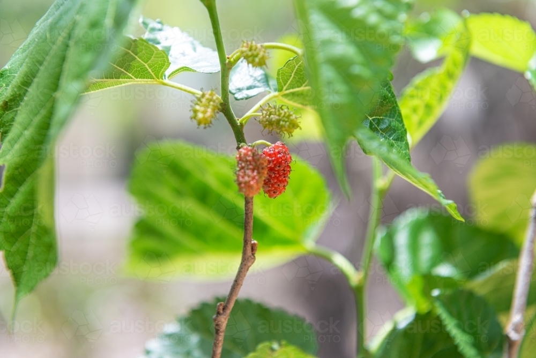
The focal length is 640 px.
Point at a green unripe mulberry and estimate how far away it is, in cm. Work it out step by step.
Pixel: (278, 120)
Opposite edges: (260, 113), (299, 127)
Apparent size = sqrt((299 - 260)**2 + (127 - 113)**2) = 41 px
Actual size ~ 1.2 cm
Depth = focal length * actual size / apparent size = 640 * 1.2 / 41 = 18.7 cm
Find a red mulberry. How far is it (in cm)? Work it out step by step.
Pixel: (277, 169)
Opposite edges: (274, 197), (280, 141)
Apparent size = sqrt((280 - 274)**2 + (197 - 141)**2) = 56 px
Actual size ~ 1.6 cm
Depth = focal length * actual size / apparent size = 640 * 1.6 / 56 = 18.3 cm
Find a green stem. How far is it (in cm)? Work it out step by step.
Pixel: (337, 263)
Opposite edges: (311, 244), (360, 281)
Apparent size = sqrt((360 - 311)**2 + (281 - 244)**2) = 61 px
Actual size ~ 2.7 cm
Depth = focal length * actual size / apparent size = 640 * 2.7 / 61 = 28.3 cm
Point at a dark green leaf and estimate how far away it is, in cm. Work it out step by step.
Pixel: (215, 214)
Opposite edges: (140, 209), (326, 214)
Apparent size = sqrt((326 - 140)**2 + (214 - 209)**2) = 186 px
Actual size ~ 8.6 cm
Depth = focal length * actual size / apparent size = 640 * 8.6 / 186 = 29.6 cm
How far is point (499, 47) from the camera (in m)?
0.274
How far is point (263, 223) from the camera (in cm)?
28.3
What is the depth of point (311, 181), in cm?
27.9
